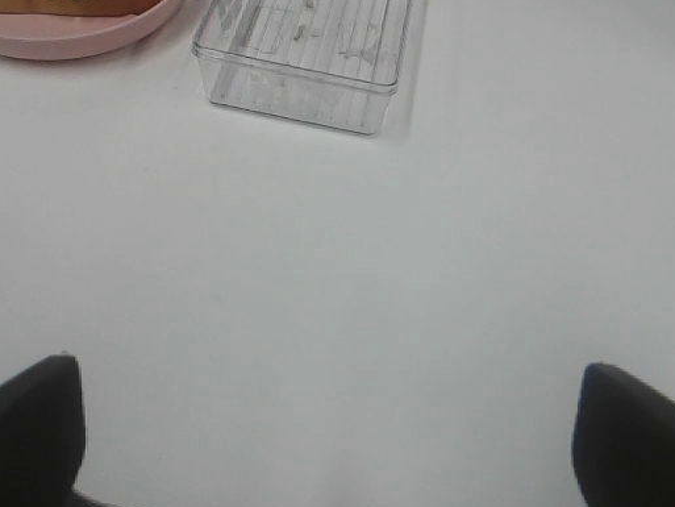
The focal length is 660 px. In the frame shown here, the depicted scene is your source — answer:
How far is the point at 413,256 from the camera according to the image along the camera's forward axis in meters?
0.40

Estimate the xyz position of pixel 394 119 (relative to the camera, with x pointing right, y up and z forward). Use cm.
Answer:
(3.9, 9.3, 45.4)

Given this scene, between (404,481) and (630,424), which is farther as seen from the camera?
(404,481)

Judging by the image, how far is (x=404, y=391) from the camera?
0.35m

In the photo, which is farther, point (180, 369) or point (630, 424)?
point (180, 369)

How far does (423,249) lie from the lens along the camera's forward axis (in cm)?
39.8

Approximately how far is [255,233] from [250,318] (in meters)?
0.06

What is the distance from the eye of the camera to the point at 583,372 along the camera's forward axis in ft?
1.20

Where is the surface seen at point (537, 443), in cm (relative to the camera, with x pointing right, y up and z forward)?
(10.2, -9.7, 34.1)

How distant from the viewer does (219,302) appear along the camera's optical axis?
14.32 inches

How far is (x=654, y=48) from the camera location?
1.732ft

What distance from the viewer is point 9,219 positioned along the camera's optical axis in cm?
37.8

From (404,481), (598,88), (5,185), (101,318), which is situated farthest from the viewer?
(598,88)

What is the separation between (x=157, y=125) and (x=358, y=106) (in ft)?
0.43

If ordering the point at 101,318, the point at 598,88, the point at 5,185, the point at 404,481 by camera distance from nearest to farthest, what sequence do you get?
1. the point at 404,481
2. the point at 101,318
3. the point at 5,185
4. the point at 598,88

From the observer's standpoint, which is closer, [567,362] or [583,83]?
[567,362]

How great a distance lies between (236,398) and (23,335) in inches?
4.51

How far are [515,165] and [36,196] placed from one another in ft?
0.99

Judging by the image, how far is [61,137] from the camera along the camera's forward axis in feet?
1.35

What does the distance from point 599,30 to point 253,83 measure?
0.30m

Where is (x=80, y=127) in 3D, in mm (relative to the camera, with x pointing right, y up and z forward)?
(-163, 81, 419)

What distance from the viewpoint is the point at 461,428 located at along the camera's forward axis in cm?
34.1

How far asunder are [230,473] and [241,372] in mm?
51
